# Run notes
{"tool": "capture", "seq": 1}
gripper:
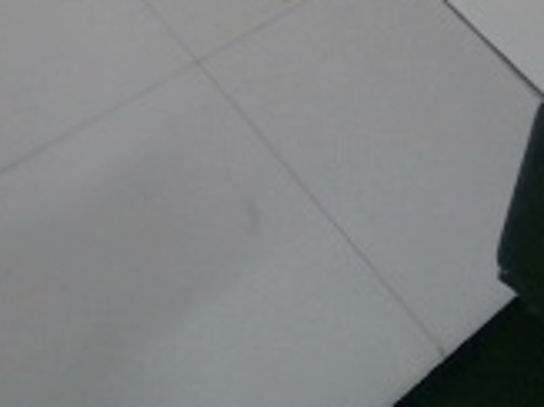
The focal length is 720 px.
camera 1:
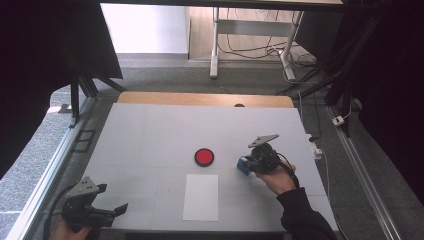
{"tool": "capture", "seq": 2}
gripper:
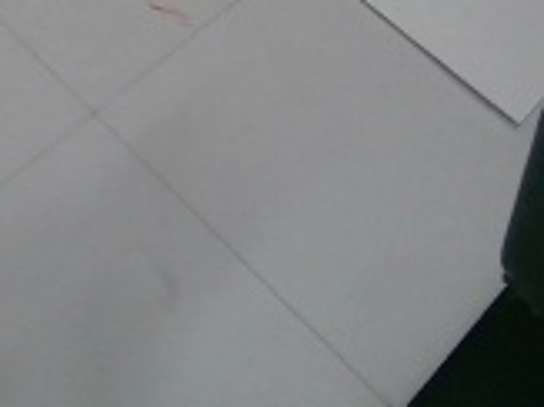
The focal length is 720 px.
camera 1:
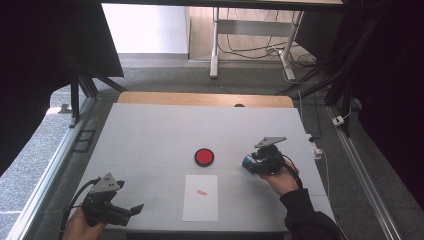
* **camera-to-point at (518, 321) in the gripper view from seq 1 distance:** 9 inches.
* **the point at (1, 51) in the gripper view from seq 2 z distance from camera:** 7 inches.
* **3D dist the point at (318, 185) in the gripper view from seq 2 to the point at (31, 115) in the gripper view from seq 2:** 3 inches.
